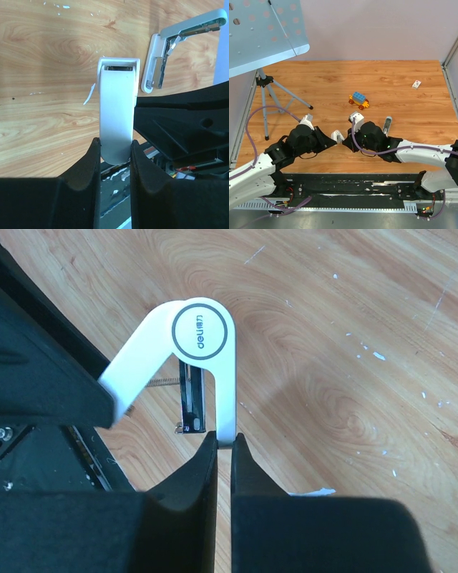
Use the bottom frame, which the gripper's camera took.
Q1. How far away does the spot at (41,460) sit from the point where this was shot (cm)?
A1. 30.5 cm, roughly.

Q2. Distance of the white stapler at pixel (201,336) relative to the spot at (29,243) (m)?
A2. Approximately 0.377 m.

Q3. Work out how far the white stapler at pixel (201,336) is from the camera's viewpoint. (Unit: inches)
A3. Depth: 4.6 in.

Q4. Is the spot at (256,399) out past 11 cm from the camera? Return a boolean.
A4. true

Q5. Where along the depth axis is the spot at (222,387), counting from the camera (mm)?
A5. The camera is 124 mm from the spot at (222,387).

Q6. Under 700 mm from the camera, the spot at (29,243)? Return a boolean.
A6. true

